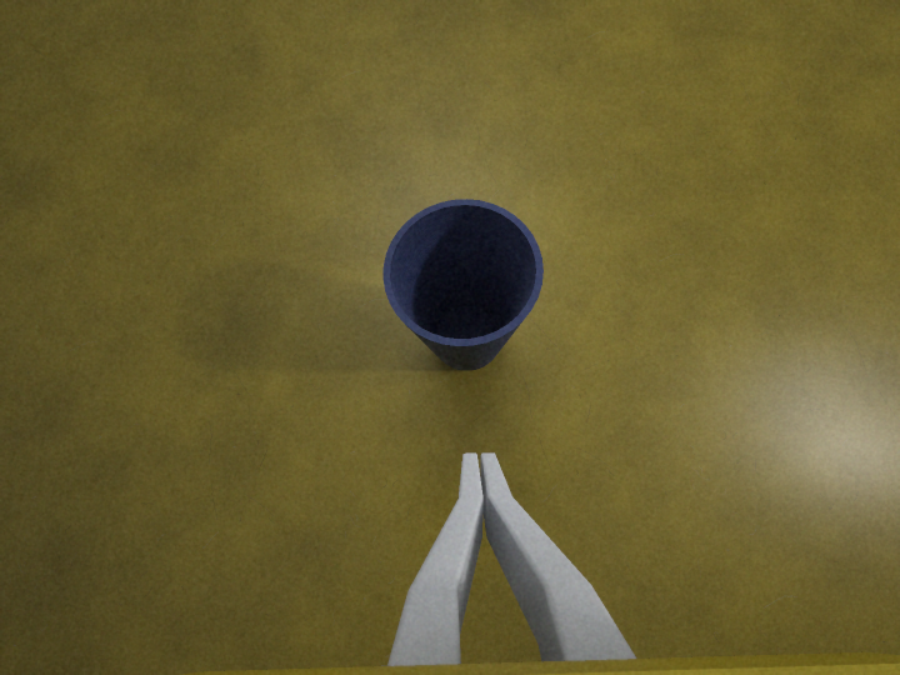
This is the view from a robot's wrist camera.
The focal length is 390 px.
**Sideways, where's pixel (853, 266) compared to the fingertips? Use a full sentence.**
Measured sideways from the fingers, the position of pixel (853, 266) is 0.262 metres to the right.

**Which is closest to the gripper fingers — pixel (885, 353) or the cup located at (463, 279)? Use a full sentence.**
Checking pixel (885, 353) against the cup located at (463, 279), the one nearer my gripper is the cup located at (463, 279).

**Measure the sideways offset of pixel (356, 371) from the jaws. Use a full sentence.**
The left/right displacement of pixel (356, 371) relative to the tool tip is 0.067 metres to the left.

